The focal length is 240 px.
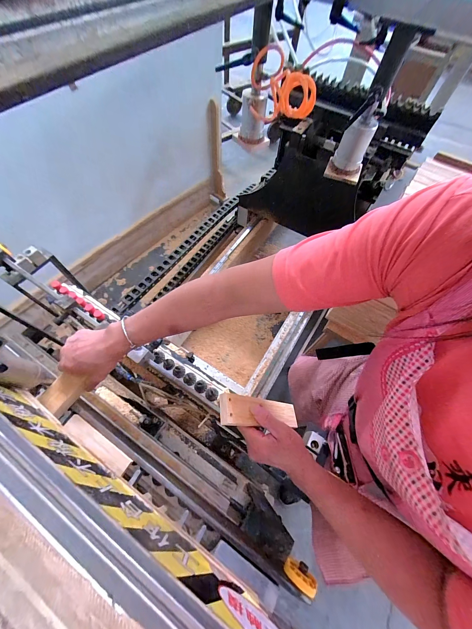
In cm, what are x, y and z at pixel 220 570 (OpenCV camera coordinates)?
(-1.8, 28.7, 26.4)

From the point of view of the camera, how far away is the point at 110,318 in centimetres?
62.5

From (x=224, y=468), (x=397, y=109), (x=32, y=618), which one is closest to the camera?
(x=32, y=618)

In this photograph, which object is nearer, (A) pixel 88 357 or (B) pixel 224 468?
(A) pixel 88 357

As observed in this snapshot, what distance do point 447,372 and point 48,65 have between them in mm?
370

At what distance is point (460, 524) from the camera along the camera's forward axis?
188mm

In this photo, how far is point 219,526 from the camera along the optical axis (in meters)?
0.355

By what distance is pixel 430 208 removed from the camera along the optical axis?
200 millimetres

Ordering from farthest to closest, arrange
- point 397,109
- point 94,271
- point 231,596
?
point 94,271 > point 397,109 > point 231,596

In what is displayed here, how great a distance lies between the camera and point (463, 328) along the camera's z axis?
0.608ft

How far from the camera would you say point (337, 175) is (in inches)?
25.88

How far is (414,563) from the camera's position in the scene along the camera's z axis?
0.269 meters

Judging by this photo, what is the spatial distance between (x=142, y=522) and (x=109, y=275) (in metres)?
1.586

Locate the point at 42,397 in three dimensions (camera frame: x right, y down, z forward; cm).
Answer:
(-32.0, 13.8, 39.1)

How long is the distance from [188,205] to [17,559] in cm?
187.6

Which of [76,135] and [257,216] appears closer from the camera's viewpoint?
[76,135]

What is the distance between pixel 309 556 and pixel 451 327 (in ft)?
4.112

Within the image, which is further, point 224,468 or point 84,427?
point 224,468

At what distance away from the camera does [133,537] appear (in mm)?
223

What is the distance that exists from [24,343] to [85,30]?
0.682 metres

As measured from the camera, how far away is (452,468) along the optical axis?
8.12 inches

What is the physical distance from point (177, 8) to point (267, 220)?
140.8cm

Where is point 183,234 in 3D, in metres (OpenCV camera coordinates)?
(-0.417, -0.629, 1.867)
